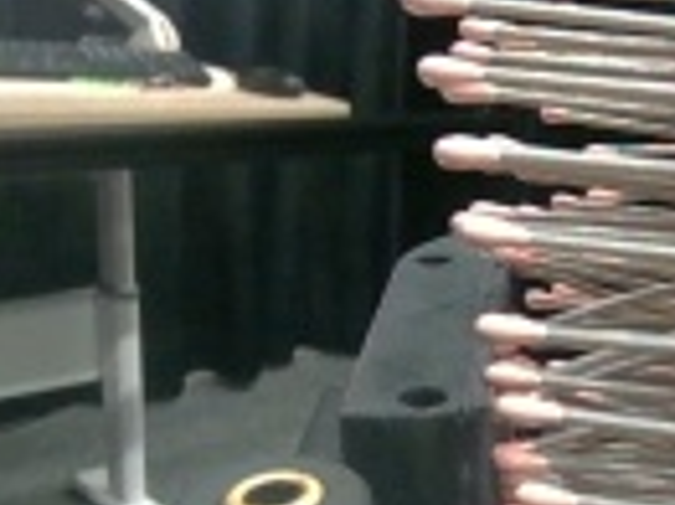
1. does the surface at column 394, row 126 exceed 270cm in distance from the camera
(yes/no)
No
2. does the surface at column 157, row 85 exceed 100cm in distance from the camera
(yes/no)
Yes
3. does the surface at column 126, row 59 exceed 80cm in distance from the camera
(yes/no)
Yes
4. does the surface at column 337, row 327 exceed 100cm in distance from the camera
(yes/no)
Yes
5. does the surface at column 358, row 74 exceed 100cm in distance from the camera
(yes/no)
Yes
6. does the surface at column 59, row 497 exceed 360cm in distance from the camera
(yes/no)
No
